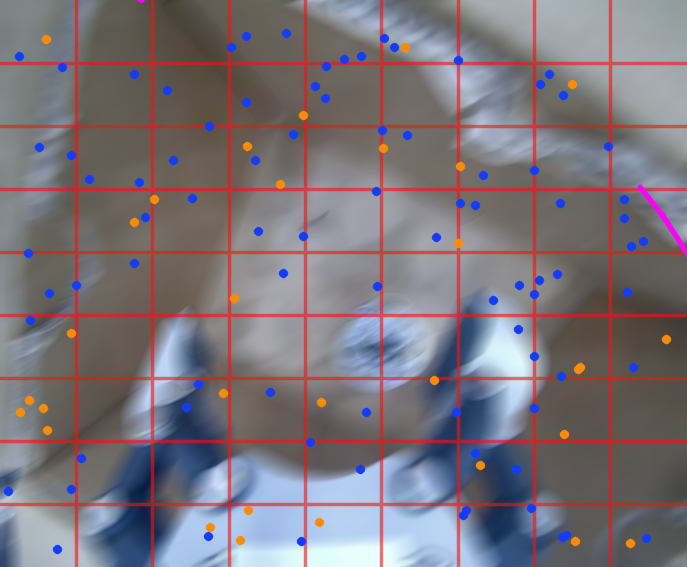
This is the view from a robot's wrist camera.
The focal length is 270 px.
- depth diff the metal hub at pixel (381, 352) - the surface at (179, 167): 5.3 cm.
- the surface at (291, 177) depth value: 21.9 cm.
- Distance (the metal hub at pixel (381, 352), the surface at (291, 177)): 15.2 cm.
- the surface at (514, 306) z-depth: 22.8 cm.
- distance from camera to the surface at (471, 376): 7.5 cm.
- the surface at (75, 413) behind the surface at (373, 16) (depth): 7.8 cm.
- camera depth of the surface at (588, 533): 14.7 cm.
